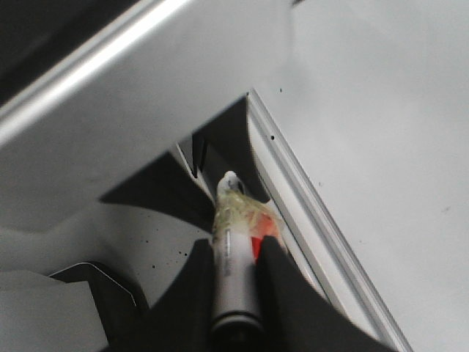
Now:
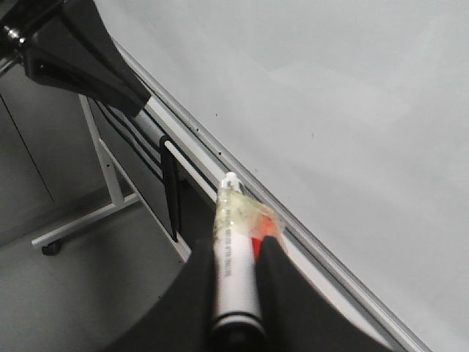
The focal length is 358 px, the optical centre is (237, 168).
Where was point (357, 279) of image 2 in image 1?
out of view
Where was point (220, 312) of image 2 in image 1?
moved
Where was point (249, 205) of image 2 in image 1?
moved
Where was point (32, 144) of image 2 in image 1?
hidden
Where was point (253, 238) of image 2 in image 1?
moved
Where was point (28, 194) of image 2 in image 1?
hidden
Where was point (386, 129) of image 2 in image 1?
out of view
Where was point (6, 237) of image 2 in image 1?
hidden
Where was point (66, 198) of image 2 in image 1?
hidden
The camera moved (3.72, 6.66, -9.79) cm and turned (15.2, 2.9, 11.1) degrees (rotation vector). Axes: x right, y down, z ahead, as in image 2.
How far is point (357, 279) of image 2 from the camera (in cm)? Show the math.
Match in image 1: out of view, so can't triangulate
Depth by eye: about 29.2 cm
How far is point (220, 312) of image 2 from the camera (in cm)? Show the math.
Match in image 1: it moved, so can't triangulate
Depth by eye: about 8.4 cm
